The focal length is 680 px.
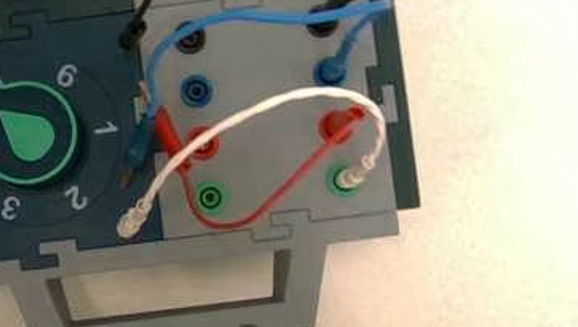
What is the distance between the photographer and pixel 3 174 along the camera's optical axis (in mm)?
253

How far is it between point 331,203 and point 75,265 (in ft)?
0.364

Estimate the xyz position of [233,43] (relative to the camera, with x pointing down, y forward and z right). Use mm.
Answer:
(-51, 297, -25)

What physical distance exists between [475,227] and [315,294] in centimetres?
14.0

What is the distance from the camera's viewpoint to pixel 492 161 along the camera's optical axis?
40.5 cm

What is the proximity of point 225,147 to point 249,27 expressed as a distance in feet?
0.170

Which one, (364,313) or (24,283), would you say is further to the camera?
(364,313)

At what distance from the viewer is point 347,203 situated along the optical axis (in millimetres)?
298

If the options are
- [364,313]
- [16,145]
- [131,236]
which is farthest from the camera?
[364,313]

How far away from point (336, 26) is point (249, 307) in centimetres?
12.3

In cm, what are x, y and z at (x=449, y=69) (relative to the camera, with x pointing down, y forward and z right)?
(-5.0, 40.6, 8.3)

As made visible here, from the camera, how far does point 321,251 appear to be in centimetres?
29.4

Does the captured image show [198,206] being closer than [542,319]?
Yes

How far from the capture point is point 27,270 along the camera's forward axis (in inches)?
10.62

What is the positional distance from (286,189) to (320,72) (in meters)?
0.051

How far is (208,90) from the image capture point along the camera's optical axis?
0.952ft

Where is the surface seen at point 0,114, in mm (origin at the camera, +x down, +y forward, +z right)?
(-21, 255, -113)

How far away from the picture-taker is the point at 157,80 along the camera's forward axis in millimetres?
289

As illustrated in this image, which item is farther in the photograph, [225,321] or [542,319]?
[542,319]

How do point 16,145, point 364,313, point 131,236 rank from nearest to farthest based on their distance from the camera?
point 16,145 → point 131,236 → point 364,313

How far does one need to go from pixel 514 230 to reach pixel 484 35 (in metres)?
0.108

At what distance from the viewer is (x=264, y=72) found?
0.298m

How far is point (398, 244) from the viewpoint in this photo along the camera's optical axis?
1.284 feet
